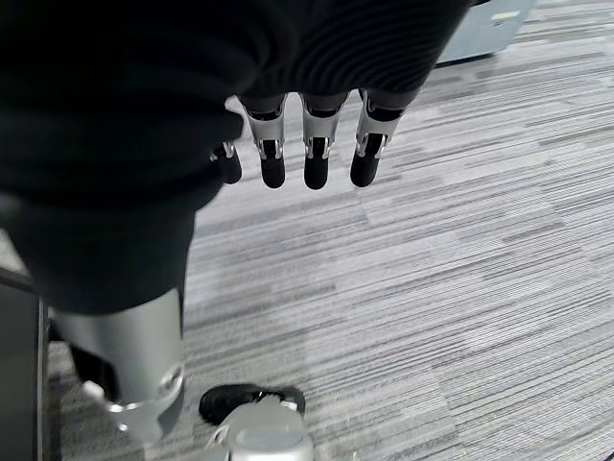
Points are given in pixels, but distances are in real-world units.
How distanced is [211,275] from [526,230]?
73.9 centimetres

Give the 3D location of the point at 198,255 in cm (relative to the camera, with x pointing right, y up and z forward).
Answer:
(-20.6, -2.7, 66.8)

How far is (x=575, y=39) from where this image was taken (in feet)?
3.453

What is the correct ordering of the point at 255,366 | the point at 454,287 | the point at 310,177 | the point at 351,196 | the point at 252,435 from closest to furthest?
the point at 310,177, the point at 252,435, the point at 255,366, the point at 454,287, the point at 351,196

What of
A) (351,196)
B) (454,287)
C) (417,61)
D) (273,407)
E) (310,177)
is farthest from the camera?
(351,196)

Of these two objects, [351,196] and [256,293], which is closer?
[256,293]

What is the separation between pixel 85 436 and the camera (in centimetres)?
53.4

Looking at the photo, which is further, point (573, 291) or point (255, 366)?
point (573, 291)

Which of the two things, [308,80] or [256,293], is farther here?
[256,293]

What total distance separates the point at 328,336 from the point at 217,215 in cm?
36.7

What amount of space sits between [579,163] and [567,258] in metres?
0.314

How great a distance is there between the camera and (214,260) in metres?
0.665

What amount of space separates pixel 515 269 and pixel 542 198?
230mm

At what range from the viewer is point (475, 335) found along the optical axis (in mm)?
621

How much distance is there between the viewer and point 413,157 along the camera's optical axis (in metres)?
0.799

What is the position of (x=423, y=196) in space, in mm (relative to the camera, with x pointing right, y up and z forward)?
(324, 116, 751)

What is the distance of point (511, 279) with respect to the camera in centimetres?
67.2

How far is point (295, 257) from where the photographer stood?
672 mm

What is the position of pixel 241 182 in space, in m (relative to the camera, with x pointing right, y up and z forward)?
(-0.125, 0.149, 0.748)

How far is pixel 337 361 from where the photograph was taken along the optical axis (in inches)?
23.22

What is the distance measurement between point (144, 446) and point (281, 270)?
0.399m

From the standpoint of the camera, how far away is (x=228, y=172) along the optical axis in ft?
0.411

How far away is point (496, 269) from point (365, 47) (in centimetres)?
77.0
